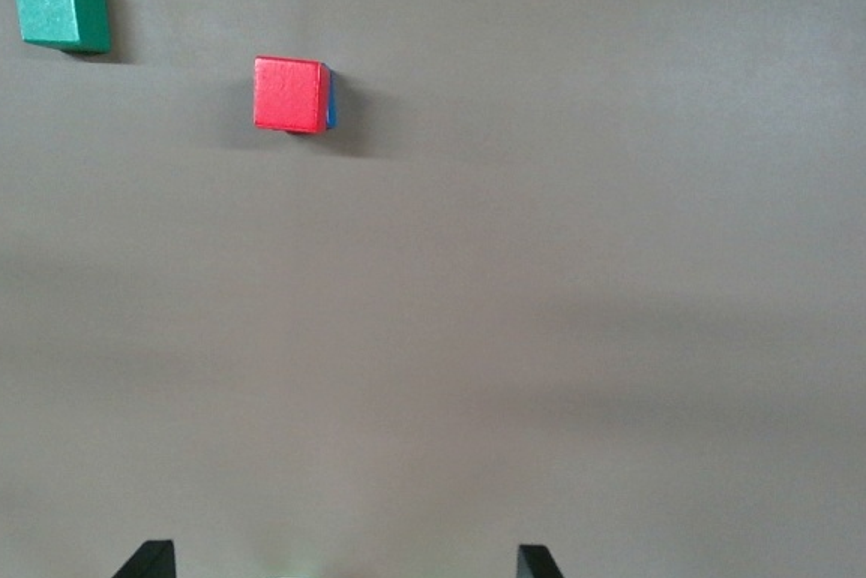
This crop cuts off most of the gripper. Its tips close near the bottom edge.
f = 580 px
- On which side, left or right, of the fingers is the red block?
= left
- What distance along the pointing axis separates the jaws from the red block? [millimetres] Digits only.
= 301
